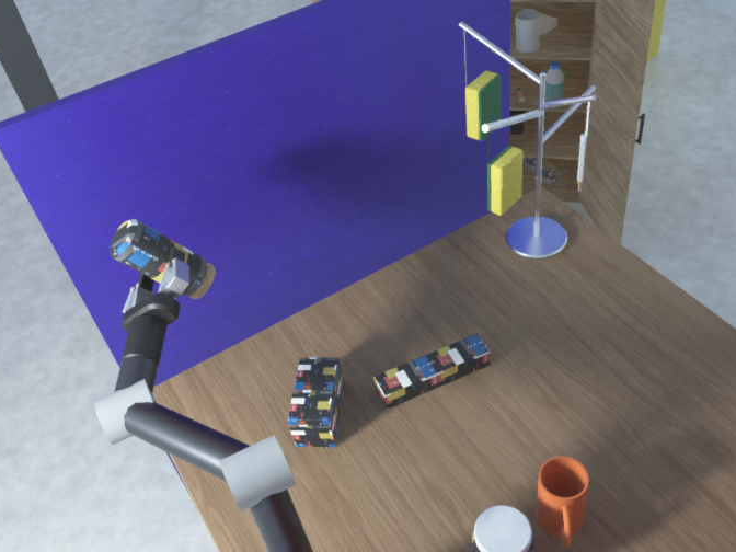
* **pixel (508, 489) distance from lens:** 1.16 meters
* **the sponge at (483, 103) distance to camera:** 1.41 meters
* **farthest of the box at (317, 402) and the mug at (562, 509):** The box
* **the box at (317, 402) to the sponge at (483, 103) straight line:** 0.61 meters
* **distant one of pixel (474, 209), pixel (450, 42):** Pixel (474, 209)
